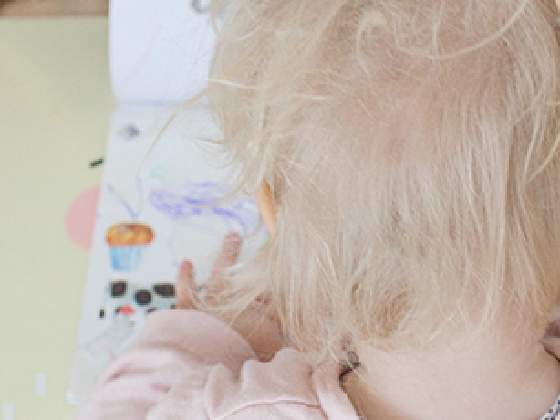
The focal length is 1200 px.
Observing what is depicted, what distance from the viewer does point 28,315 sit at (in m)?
0.83

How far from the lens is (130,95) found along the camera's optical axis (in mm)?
926

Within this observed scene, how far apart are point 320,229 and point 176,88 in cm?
39

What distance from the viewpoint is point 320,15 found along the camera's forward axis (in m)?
0.53

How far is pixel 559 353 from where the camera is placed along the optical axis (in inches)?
25.6

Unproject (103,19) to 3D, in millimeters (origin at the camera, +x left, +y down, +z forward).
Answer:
(142, -155, 994)

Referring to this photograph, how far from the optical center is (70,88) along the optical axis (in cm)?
95

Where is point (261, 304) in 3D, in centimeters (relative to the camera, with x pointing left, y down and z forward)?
(1, 6, 78)

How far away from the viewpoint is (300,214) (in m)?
0.56

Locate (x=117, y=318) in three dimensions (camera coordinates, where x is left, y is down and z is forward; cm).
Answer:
(10, 7, 82)

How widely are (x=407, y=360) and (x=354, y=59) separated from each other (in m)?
0.18

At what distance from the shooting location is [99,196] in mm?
880

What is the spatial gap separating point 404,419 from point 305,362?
0.22 feet

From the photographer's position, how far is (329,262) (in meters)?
0.56

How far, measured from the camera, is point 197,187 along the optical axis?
0.87m

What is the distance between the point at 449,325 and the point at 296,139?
0.12 m

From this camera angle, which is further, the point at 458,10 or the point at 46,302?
the point at 46,302

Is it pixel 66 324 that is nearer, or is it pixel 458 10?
pixel 458 10

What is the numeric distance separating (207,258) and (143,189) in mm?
79

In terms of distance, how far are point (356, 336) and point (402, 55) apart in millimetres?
157
